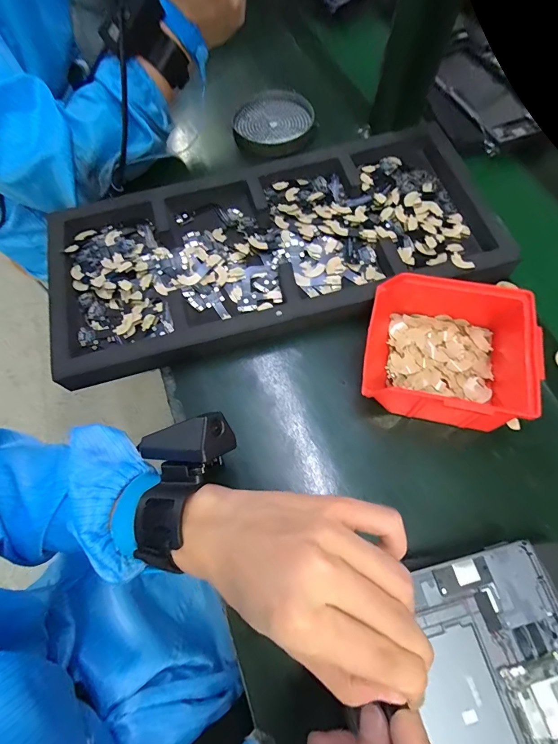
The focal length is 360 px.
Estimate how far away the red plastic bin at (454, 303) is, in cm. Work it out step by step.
Opposite edges: (363, 355), (544, 355)
Physical size ≈ 16.8 cm
Apparent size = 544 - 363 = 181 px
Depth = focal length * physical size / apparent size = 360 * 16.8 / 181 = 33.4 cm
